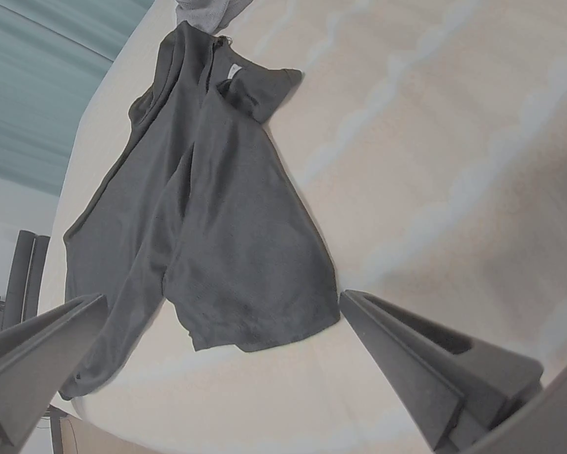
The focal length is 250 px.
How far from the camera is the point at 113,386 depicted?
25.6cm

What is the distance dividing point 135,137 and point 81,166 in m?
0.501

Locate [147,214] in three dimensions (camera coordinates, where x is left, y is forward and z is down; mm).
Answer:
(167, 288, -11)

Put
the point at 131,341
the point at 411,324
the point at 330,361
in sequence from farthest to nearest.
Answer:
the point at 131,341 > the point at 330,361 > the point at 411,324

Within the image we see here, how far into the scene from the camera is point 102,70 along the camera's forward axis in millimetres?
1159

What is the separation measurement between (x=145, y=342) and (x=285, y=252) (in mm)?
190

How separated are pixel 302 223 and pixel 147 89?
413 millimetres

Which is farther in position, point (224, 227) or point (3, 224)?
point (3, 224)

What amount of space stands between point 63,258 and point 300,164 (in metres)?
0.717

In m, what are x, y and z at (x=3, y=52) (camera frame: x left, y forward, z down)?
(1.683, 0.691, -1.009)

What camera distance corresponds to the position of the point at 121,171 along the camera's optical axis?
0.376m

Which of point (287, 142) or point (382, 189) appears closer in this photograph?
point (382, 189)

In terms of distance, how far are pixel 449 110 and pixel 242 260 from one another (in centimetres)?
15.8

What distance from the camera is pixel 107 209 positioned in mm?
378

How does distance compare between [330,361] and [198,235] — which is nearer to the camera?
[330,361]

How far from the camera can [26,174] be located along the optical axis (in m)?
1.546

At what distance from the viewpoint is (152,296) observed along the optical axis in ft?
0.785

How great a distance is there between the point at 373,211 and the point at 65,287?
0.630 meters

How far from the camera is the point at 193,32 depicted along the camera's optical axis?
274mm

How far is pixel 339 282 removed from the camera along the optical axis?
148 millimetres

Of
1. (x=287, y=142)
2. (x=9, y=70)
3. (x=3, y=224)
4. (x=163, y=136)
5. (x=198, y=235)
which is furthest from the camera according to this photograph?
(x=3, y=224)

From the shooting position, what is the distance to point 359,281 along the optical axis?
0.463ft

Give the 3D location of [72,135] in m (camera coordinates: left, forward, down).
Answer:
(1.645, 1.460, -0.671)
